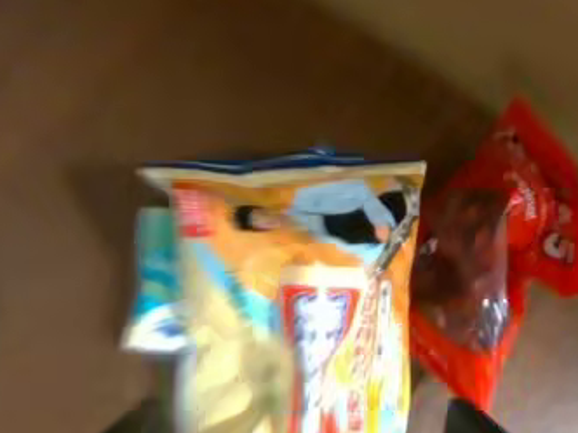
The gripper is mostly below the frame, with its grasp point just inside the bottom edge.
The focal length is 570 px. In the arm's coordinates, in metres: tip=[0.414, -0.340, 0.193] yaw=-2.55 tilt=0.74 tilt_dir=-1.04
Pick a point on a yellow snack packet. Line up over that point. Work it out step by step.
Yellow snack packet: pixel (291, 343)
Where the gripper would land: (286, 413)
Gap right in the image ≈ 0.001 m
Gap up in the image ≈ 0.027 m
Image right, in the arm's axes = (cos(yaw), sin(yaw)) = (cos(-2.55), sin(-2.55)) = (-0.830, -0.558)
Image up, in the arm's axes = (-sin(yaw), cos(yaw)) = (0.558, -0.830)
Move = gap right × image right + gap up × image up = 0.001 × (-0.830, -0.558) + 0.027 × (0.558, -0.830) = (0.014, -0.023) m
Goal = tip + move = (0.414, -0.340) + (0.014, -0.023) = (0.428, -0.363) m
Distance to move = √(0.014² + (-0.023)²) = 0.027 m
Lined up before the move (within 0.02 m)? 0.027 ≥ 0.02, so no
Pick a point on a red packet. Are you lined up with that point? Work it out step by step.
Red packet: pixel (500, 258)
Where the gripper would land: (286, 413)
Gap right in the image ≈ 0.105 m
Gap up in the image ≈ 0.073 m
Image right, in the arm's axes = (cos(yaw), sin(yaw)) = (cos(-2.55), sin(-2.55)) = (-0.830, -0.558)
Image up, in the arm's axes = (-sin(yaw), cos(yaw)) = (0.558, -0.830)
Move = gap right × image right + gap up × image up = 0.105 × (-0.830, -0.558) + 0.073 × (0.558, -0.830) = (-0.046, -0.119) m
Goal = tip + move = (0.414, -0.340) + (-0.046, -0.119) = (0.368, -0.459) m
Distance to move = √((-0.046)² + (-0.119)²) = 0.128 m
Lined up (within 0.02 m)? 0.128 ≥ 0.02, so no
